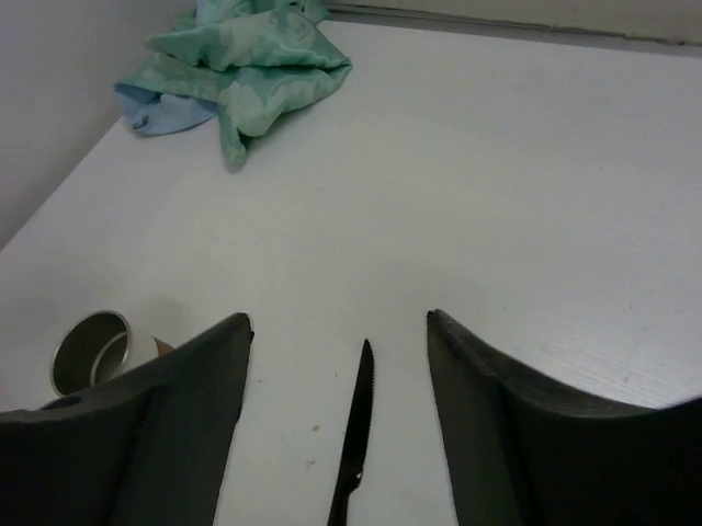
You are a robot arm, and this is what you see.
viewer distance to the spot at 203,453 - 10.3 cm
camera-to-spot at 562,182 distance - 40.6 cm
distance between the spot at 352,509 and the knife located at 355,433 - 5.4 cm
